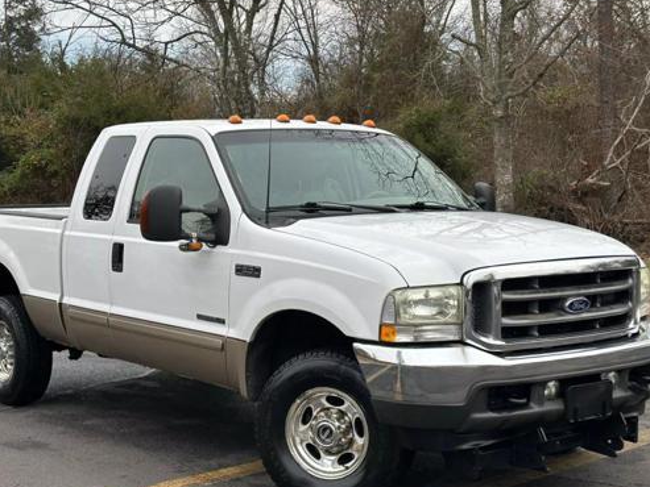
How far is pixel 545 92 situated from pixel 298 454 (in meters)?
17.6

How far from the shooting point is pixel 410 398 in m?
4.27

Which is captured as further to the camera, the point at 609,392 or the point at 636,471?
the point at 636,471

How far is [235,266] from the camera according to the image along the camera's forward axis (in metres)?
5.12

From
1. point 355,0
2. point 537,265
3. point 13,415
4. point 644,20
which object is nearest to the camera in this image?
point 537,265

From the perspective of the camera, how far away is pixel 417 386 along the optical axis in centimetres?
427

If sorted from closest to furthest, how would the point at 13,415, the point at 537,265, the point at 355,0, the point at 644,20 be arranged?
1. the point at 537,265
2. the point at 13,415
3. the point at 644,20
4. the point at 355,0

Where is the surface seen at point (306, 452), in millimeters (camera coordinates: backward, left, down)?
(-4828, 93, 1051)

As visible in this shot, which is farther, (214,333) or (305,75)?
(305,75)

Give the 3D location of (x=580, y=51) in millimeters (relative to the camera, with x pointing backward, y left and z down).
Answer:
(-18966, -5062, -3797)

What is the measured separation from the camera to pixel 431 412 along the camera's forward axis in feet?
14.0

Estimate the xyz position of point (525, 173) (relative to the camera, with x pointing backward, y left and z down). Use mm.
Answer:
(-19012, -3972, -1399)

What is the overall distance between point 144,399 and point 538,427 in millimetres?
3791

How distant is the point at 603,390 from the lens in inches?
179

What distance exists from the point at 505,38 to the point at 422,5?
7242mm

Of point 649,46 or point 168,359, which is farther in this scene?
point 649,46

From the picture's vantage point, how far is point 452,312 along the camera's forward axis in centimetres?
434

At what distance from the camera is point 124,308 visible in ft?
19.2

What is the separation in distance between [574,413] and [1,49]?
36.7 metres

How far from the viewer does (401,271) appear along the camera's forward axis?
14.3ft

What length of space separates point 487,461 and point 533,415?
1.06 feet

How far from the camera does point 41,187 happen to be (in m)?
23.5

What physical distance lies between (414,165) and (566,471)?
2.12 metres
